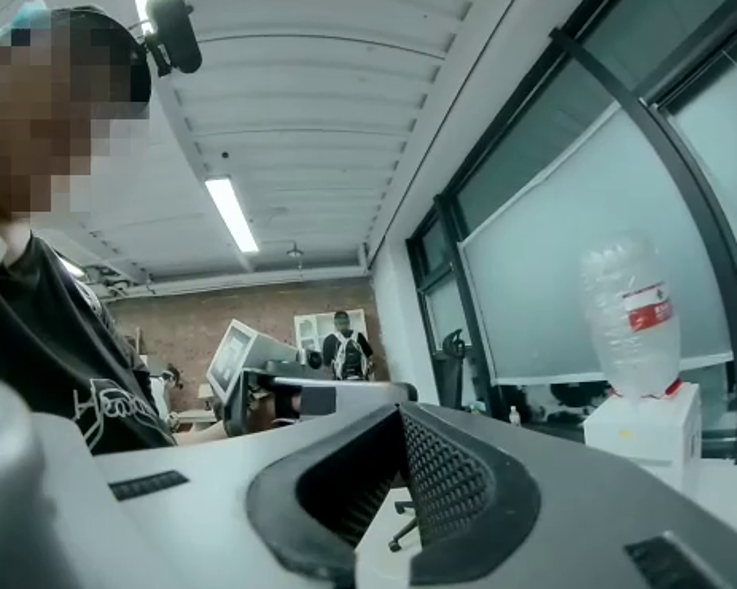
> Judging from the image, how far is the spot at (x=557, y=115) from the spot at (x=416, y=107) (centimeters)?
Approx. 105.8 cm
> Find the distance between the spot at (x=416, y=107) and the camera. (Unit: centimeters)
Approx. 155.8 cm
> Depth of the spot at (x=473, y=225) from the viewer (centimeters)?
Approx. 194.6 cm
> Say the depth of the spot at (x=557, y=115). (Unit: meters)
Approx. 0.919 m
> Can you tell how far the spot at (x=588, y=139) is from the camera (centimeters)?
Approx. 77.1 cm
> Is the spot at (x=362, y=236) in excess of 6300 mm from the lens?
No
